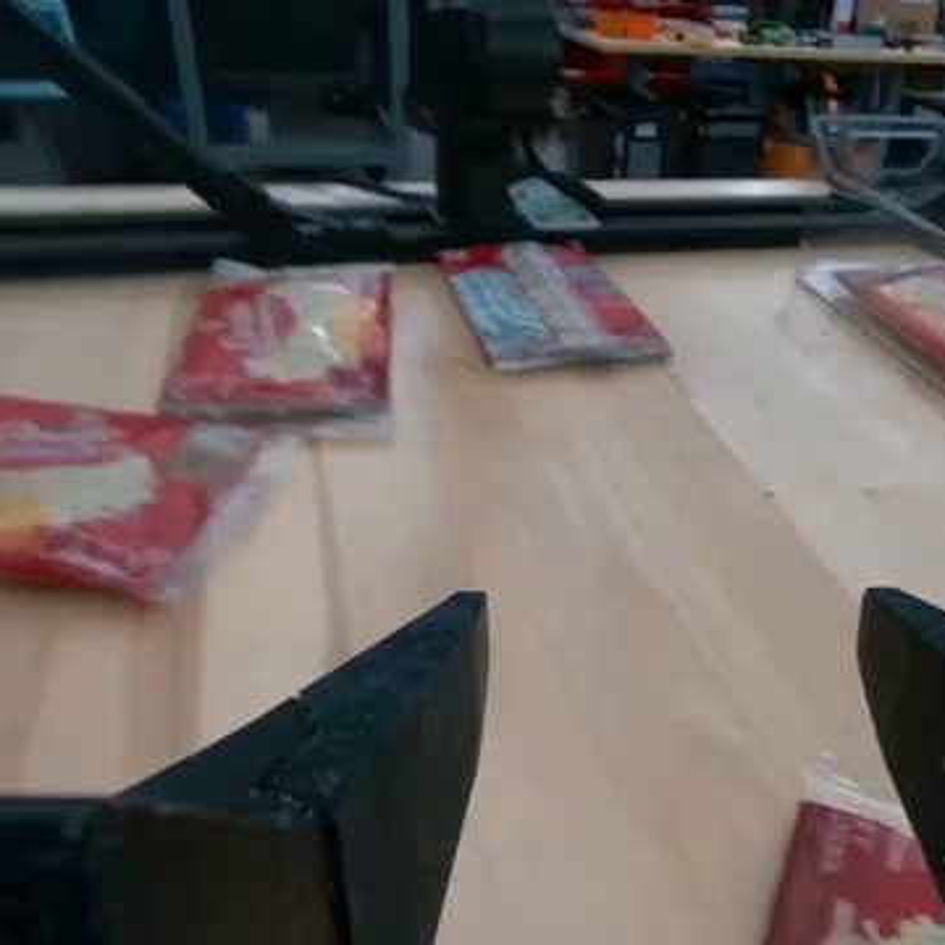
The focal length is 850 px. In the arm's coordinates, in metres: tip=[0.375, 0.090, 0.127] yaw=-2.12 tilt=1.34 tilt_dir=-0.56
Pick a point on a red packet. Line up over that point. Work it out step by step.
Red packet: pixel (290, 329)
Where the gripper would land: below the image
Gap right in the image ≈ -0.163 m
Gap up in the image ≈ 0.327 m
Image right, in the arm's axes = (cos(yaw), sin(yaw)) = (cos(-2.12), sin(-2.12)) = (-0.522, -0.853)
Image up, in the arm's axes = (-sin(yaw), cos(yaw)) = (0.853, -0.522)
Move = gap right * image right + gap up * image up = -0.163 * (-0.522, -0.853) + 0.327 * (0.853, -0.522) = (0.364, -0.032) m
New position = tip + move = (0.375, 0.090) + (0.364, -0.032) = (0.739, 0.058) m
Length of the move = sqrt(0.364^2 + (-0.032)^2) = 0.365 m
Lined up already (within 0.02 m)? 0.365 >= 0.02, so no
